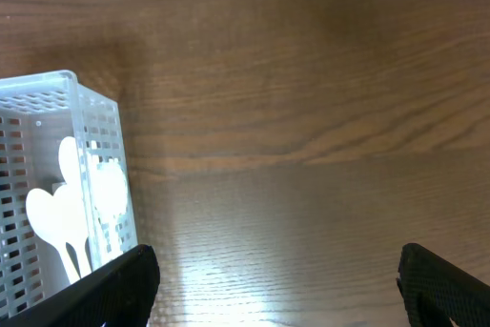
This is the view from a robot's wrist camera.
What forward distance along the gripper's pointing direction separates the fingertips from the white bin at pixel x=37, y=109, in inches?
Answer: About 9.4 inches, forward only.
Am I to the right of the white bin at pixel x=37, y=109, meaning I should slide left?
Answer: yep
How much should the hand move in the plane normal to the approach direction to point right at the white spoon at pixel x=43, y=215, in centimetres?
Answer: Move 24.3 centimetres left and 12.0 centimetres down.
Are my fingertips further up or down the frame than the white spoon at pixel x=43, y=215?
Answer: In the frame, the fingertips appear further down.
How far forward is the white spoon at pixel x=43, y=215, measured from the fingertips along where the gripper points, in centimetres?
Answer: Something like 19.3 centimetres.
